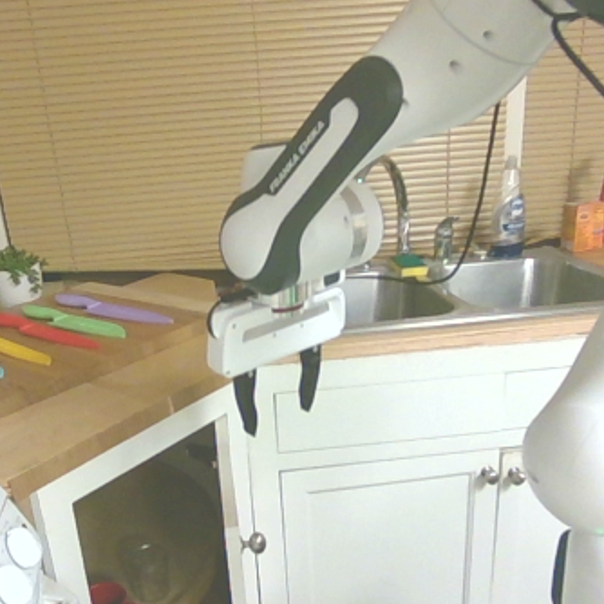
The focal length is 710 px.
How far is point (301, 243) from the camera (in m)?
0.67
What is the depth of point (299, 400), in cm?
96.0
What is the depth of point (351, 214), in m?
0.71
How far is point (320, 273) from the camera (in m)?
0.72
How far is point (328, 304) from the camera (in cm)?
90.5
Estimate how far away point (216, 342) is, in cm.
82.3
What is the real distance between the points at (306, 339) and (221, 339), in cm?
13.2
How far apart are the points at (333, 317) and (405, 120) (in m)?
0.37
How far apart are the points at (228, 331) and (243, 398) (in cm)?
11.3
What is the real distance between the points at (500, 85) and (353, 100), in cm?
11.3
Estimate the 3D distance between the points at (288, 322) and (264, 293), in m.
0.17
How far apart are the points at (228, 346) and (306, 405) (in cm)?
18.1
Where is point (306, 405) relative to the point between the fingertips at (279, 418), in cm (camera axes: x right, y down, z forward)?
3.7, -1.6, 1.1
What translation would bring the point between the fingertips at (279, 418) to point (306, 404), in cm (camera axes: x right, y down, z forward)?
3.7, -1.9, 1.0
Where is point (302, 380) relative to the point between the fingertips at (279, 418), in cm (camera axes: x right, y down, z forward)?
3.1, -5.0, 0.2
